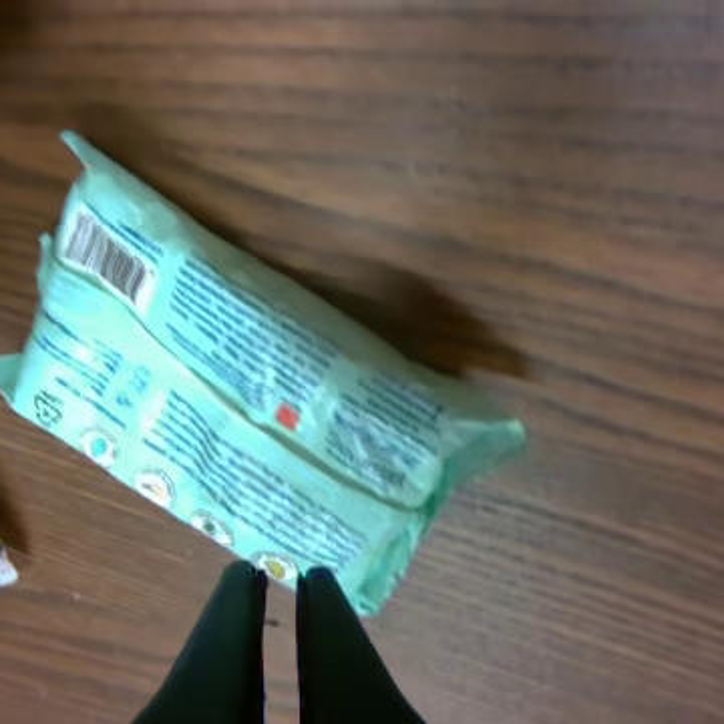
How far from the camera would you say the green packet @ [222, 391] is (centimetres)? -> 15.8 cm.
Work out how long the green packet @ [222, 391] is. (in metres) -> 0.118 m.
